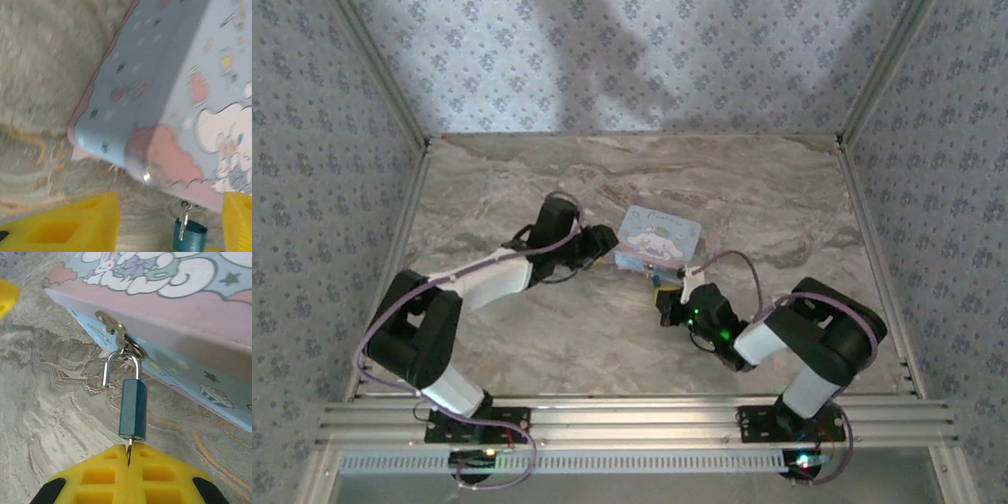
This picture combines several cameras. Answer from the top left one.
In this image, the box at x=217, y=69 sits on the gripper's right.
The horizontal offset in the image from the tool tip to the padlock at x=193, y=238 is 0.020 metres to the right.
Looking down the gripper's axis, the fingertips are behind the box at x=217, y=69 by 0.062 metres.
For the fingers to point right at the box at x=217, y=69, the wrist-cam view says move up.
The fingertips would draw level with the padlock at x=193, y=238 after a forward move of 0.059 metres.
